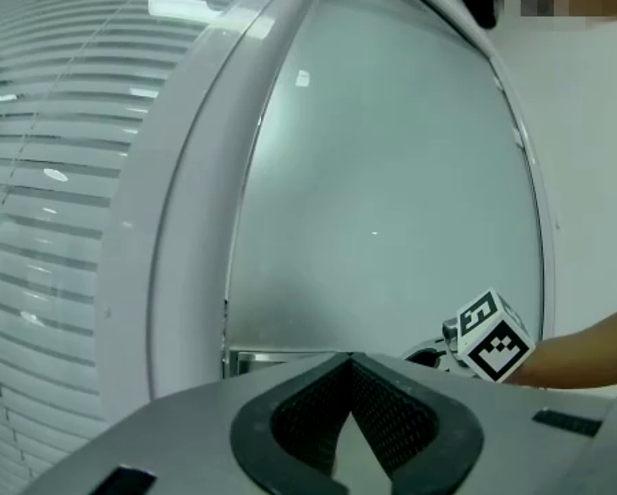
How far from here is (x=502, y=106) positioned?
55.6 cm

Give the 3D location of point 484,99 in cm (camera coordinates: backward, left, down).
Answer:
(-49.8, -60.9, -55.4)

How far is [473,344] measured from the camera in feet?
0.505

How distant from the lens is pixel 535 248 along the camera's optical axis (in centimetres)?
48.3

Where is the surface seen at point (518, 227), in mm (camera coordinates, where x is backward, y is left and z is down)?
(-443, -636, -69)

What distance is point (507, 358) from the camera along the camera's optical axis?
0.449 ft

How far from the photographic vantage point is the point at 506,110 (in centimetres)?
56.7

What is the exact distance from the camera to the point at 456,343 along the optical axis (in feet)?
0.673

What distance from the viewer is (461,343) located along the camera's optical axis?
17.2cm

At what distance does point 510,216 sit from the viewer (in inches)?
17.20

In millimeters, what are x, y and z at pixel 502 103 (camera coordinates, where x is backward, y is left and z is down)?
(-565, -812, -653)

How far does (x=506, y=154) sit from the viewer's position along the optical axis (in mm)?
480
